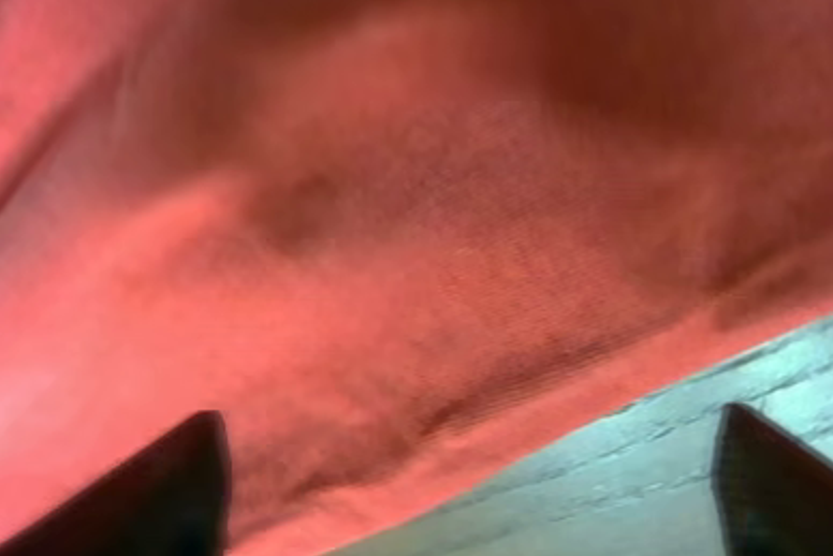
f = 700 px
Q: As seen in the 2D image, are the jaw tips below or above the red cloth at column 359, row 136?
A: below
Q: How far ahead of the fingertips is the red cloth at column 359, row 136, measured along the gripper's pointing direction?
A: 4.3 cm
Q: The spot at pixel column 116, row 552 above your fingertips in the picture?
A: no
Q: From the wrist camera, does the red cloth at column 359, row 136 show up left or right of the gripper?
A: left
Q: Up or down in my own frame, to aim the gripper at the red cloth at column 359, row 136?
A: up
